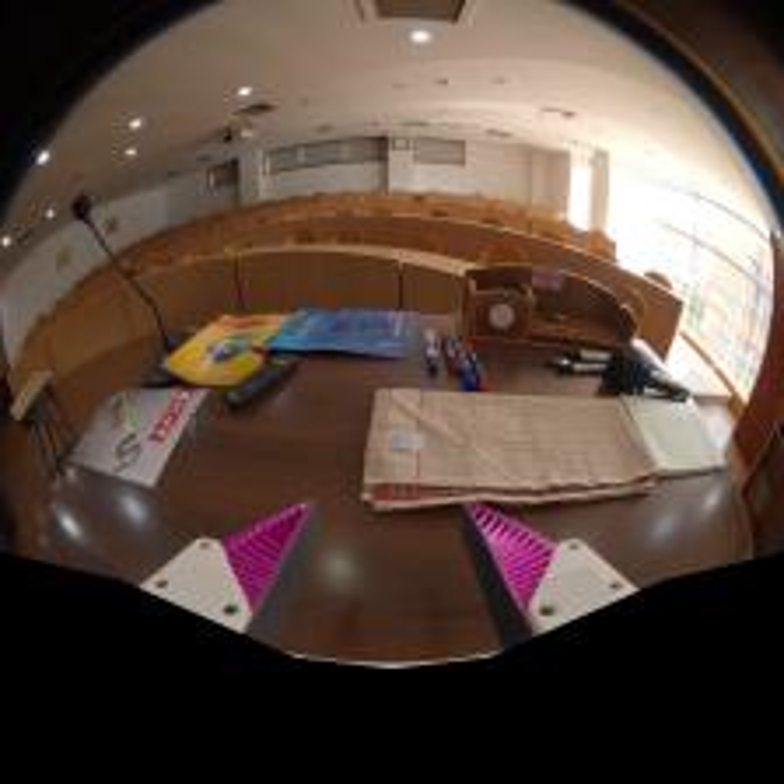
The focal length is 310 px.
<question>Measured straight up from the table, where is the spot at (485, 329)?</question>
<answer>~30 mm</answer>
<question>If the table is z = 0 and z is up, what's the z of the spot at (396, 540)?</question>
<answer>~0 mm</answer>
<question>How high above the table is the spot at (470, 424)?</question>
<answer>~17 mm</answer>
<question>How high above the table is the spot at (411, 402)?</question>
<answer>~18 mm</answer>
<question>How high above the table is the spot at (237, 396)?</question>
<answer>~19 mm</answer>
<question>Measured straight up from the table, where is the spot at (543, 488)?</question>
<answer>~15 mm</answer>
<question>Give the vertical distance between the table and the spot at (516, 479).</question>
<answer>~17 mm</answer>
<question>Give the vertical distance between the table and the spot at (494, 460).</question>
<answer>~16 mm</answer>
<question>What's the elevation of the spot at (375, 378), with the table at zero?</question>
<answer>~0 mm</answer>
